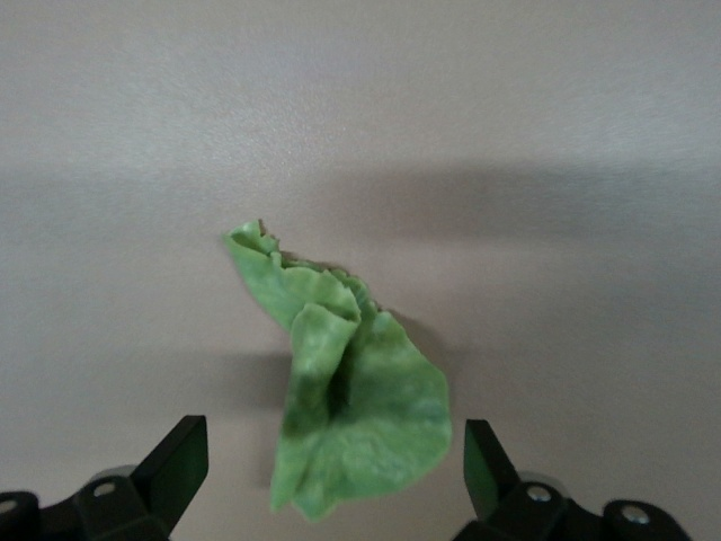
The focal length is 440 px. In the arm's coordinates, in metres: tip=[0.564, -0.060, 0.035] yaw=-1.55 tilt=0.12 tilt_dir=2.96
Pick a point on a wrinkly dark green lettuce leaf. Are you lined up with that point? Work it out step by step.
Wrinkly dark green lettuce leaf: pixel (345, 389)
Where the gripper would land: (342, 403)
Offset right in the image ~ 0.001 m
Offset up in the image ~ 0.007 m
Image right, in the arm's axes = (cos(yaw), sin(yaw)) = (cos(-1.55), sin(-1.55)) = (0.021, -1.000)
Image up, in the arm's axes = (-sin(yaw), cos(yaw)) = (1.000, 0.021)
Move = offset right * image right + offset up * image up = 0.001 * (0.021, -1.000) + 0.007 * (1.000, 0.021) = (0.007, -0.001) m
New position = tip + move = (0.564, -0.060) + (0.007, -0.001) = (0.571, -0.061) m
Length of the move = sqrt(0.007**2 + (-0.001)**2) = 0.007 m
Lined up (within 0.02 m)? 0.007 < 0.02, so yes
